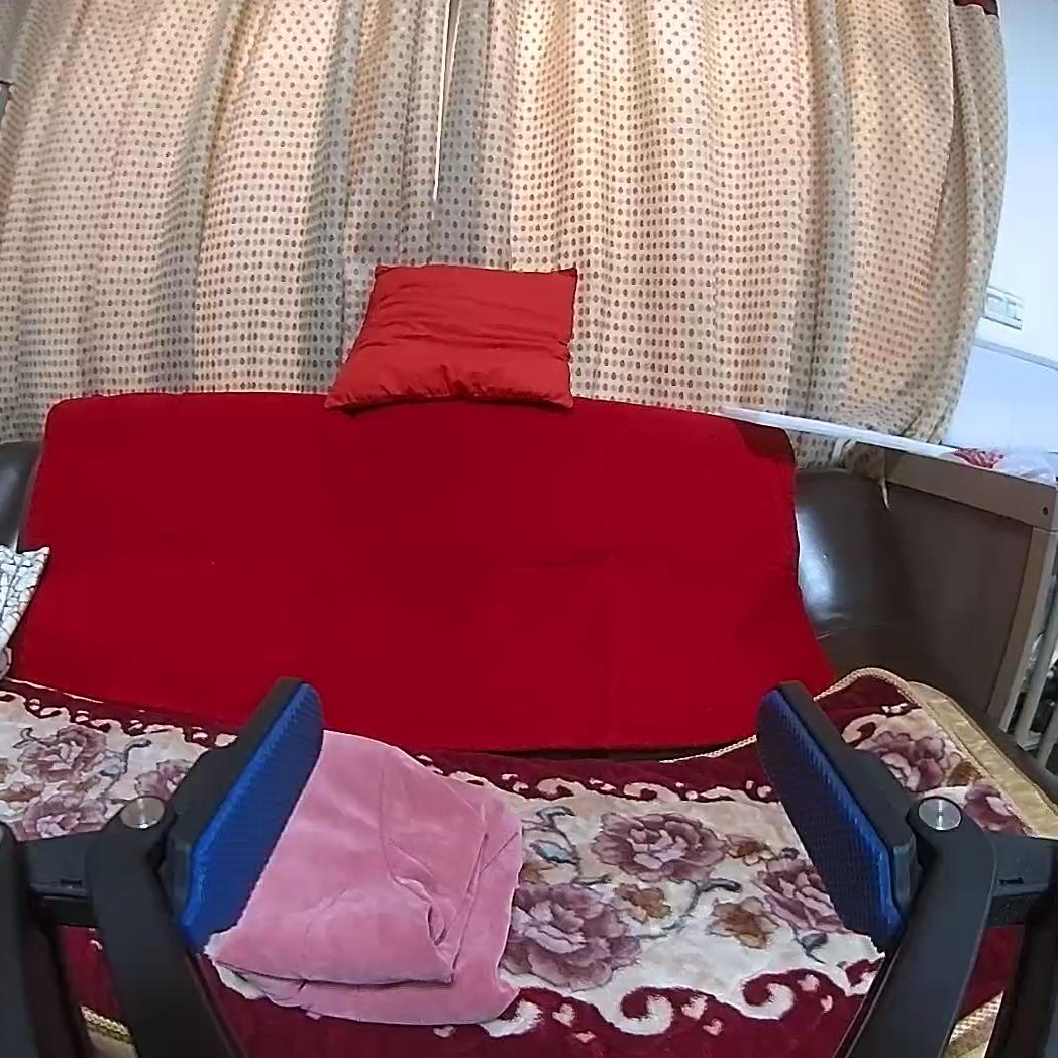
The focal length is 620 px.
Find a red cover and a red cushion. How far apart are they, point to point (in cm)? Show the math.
Red cover: pixel (469, 574), depth ≈ 88.3 cm
Red cushion: pixel (441, 333), depth ≈ 104.4 cm
Difference across the image ≈ 40.6 cm
Depth difference = 104.4 - 88.3 = 16.1 cm
Total distance = √(difference across the image² + depth difference²) = √(40.6² + 16.1²) = 43.7 cm
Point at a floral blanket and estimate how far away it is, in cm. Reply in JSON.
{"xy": [682, 957], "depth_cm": 41.9}
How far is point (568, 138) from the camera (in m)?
1.106
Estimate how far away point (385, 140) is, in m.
1.067
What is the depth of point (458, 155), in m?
1.117
